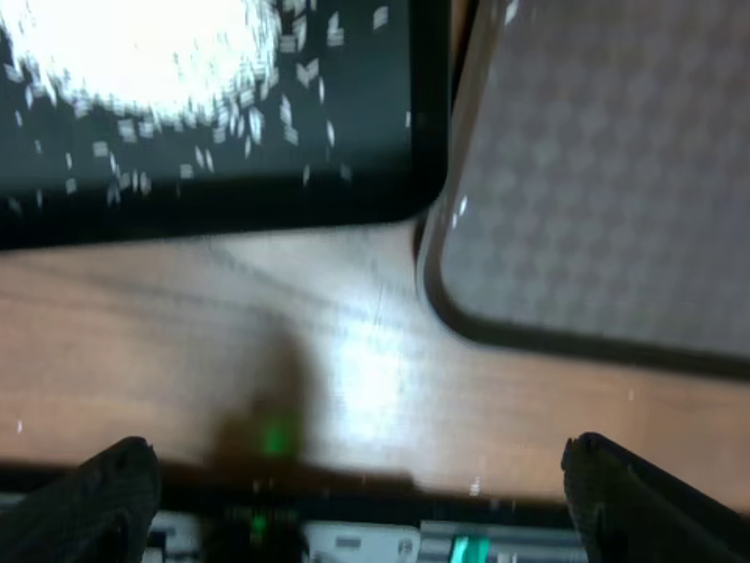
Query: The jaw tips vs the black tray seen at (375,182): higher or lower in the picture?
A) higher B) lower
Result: B
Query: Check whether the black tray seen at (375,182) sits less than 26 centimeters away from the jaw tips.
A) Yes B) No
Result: A
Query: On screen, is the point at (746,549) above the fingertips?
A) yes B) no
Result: B
